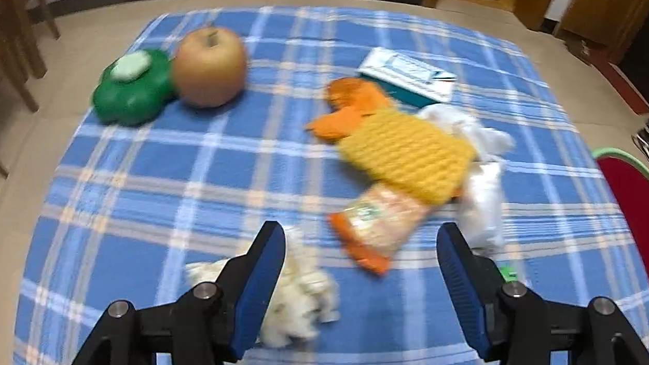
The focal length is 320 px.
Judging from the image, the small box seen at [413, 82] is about 9 cm long.
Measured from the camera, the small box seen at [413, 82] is 30 cm away.
